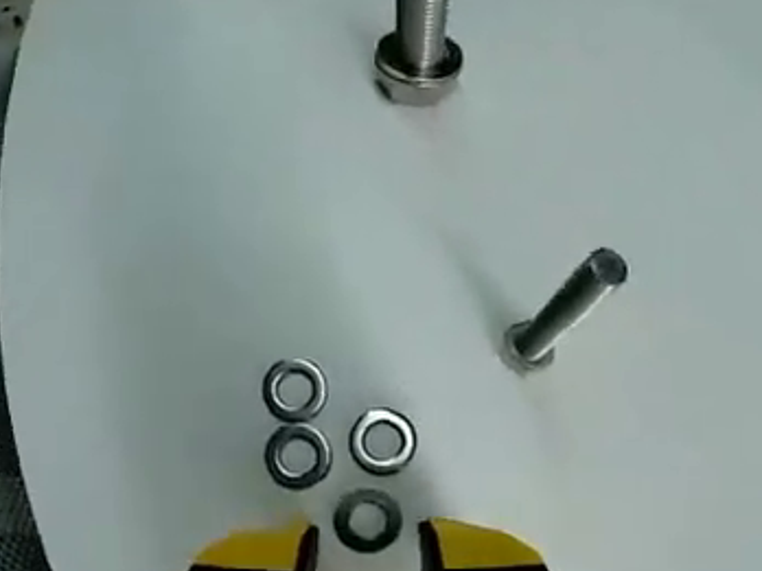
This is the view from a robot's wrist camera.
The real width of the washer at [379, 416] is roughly 1.8 cm.
